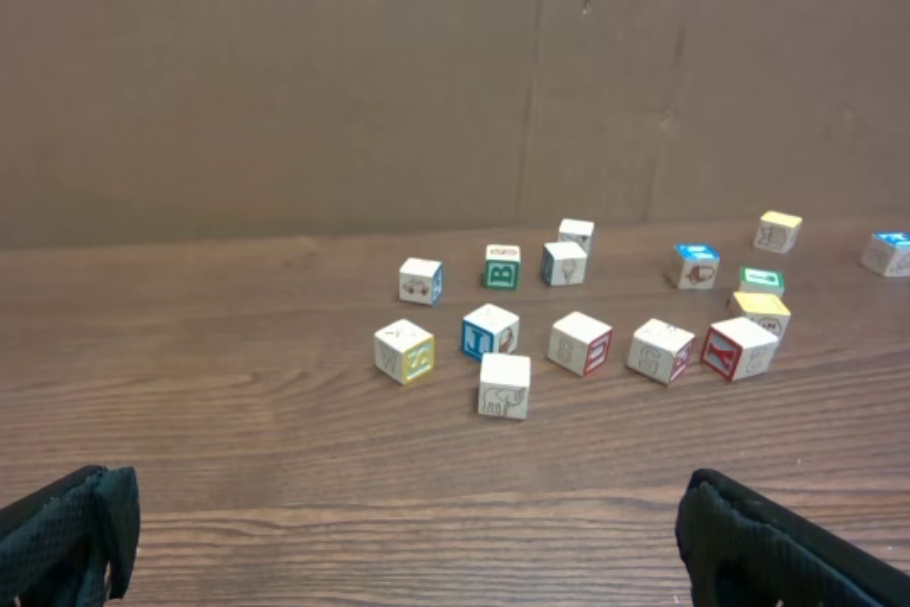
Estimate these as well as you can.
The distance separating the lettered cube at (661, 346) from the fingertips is 0.327 m.
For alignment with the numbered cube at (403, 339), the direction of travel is right.
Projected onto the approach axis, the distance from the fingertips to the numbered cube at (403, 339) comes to 0.260 m.
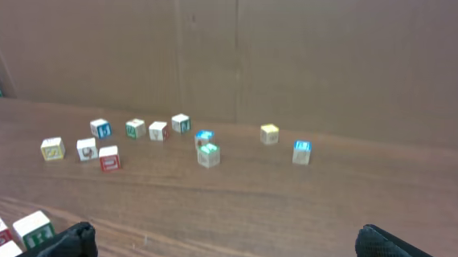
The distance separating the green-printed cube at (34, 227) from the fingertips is 0.313 m.
